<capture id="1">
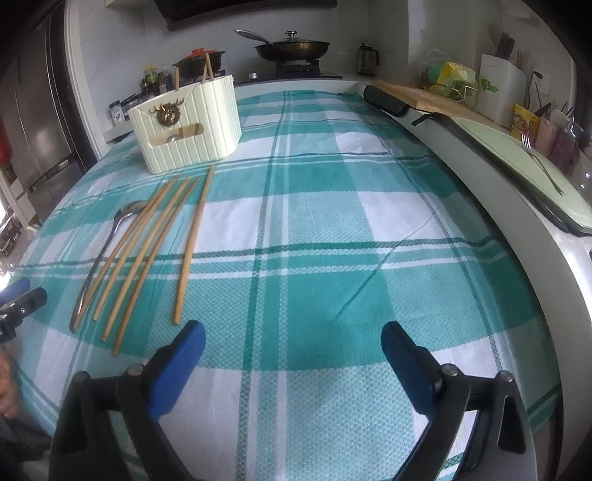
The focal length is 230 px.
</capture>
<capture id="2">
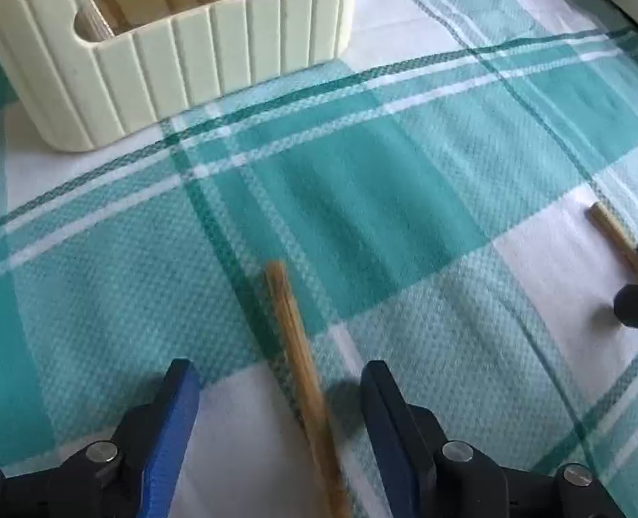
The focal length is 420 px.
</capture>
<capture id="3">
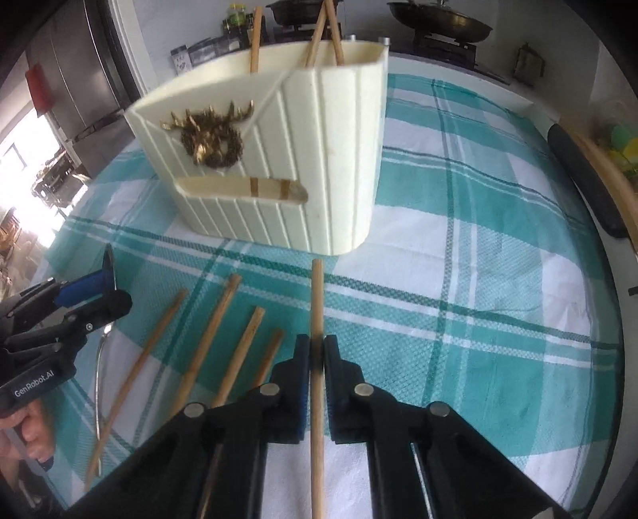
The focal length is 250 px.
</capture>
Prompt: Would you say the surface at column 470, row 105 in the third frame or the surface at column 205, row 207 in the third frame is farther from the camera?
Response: The surface at column 470, row 105 in the third frame

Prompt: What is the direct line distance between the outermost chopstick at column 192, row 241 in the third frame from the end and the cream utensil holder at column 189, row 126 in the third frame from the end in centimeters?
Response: 19.4 cm

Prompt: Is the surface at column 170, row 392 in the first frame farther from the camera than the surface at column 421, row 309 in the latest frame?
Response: No

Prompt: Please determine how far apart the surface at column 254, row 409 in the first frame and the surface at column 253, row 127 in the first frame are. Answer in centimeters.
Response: 45.3 cm

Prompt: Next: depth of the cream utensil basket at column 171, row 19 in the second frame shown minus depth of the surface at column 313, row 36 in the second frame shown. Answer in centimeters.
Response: -4.3 cm

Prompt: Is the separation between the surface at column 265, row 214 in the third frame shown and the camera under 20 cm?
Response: Yes

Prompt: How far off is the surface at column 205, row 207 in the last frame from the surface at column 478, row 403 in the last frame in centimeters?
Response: 22.5 cm

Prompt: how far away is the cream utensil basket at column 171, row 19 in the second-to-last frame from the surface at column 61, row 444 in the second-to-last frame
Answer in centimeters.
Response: 14.9 cm

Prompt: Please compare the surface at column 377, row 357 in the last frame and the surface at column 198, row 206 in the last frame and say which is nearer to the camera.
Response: The surface at column 377, row 357 in the last frame

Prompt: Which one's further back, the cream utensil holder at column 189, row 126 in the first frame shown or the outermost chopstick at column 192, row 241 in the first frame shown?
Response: The cream utensil holder

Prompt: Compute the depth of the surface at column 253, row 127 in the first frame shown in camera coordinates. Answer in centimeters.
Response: 39.7 cm

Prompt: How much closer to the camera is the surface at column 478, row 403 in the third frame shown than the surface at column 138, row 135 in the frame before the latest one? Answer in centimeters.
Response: 4.8 cm

